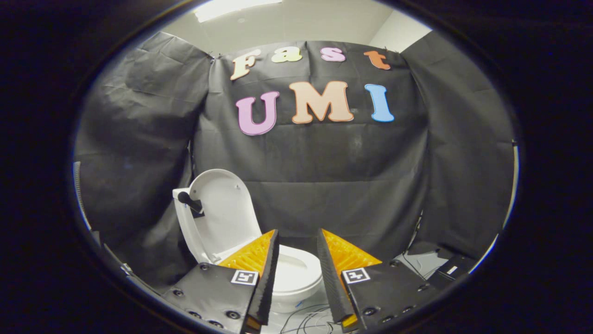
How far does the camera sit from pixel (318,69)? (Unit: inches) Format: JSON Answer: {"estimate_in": 29.4}
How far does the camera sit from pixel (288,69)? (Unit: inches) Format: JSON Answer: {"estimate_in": 30.0}
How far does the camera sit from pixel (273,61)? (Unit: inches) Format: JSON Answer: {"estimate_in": 30.0}
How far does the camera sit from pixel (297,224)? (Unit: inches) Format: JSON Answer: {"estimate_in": 34.5}
